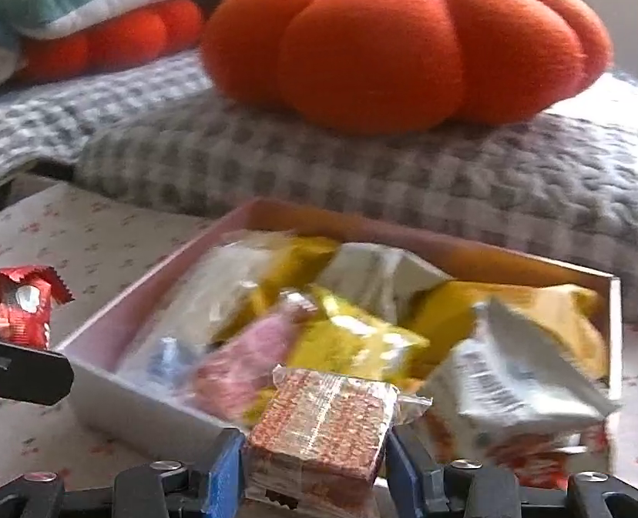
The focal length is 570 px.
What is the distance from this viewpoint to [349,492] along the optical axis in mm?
123

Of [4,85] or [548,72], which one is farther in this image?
[4,85]

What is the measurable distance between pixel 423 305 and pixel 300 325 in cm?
8.0

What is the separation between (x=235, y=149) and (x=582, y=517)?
1.401 ft

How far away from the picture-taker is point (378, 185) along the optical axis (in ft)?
1.38

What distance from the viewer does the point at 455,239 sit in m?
0.35

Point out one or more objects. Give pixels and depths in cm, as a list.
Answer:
- brown wafer pack [317, 433]: 13.0 cm

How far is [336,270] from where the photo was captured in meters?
0.32

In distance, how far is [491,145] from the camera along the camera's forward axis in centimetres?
42.8

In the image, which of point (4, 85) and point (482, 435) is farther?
point (4, 85)

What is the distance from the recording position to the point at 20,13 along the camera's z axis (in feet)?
1.98

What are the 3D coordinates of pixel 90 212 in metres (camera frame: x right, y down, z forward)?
(-0.207, -0.045, 0.493)

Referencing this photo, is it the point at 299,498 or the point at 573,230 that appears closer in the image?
the point at 299,498

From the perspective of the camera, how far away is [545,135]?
0.45m

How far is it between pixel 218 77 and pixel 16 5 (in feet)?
1.19

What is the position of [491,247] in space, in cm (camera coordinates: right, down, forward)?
(10.6, -0.8, 34.5)

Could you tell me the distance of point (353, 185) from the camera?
42.8 cm

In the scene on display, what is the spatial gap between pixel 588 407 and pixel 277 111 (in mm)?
366
